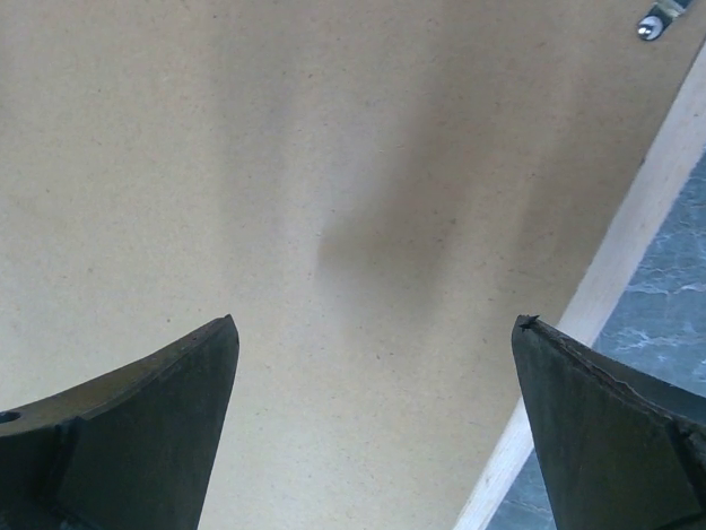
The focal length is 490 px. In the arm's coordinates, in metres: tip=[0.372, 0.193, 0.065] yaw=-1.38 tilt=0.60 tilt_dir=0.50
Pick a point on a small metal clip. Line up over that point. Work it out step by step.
Small metal clip: pixel (659, 22)
Where the gripper would land: (399, 279)
Offset right in the picture ≈ 0.078 m
Offset up in the picture ≈ 0.089 m
Picture right, in the arm's axes = (cos(yaw), sin(yaw)) = (cos(-1.38), sin(-1.38)) = (0.190, -0.982)
Picture up, in the arm's axes = (-sin(yaw), cos(yaw)) = (0.982, 0.190)
Move = offset right · picture right + offset up · picture up = 0.078 · (0.190, -0.982) + 0.089 · (0.982, 0.190) = (0.102, -0.060) m
New position = tip + move = (0.372, 0.193) + (0.102, -0.060) = (0.474, 0.133) m
Length of the move = √(0.102² + (-0.060)²) = 0.118 m
Lined up before moving (within 0.02 m)? 0.118 ≥ 0.02, so no
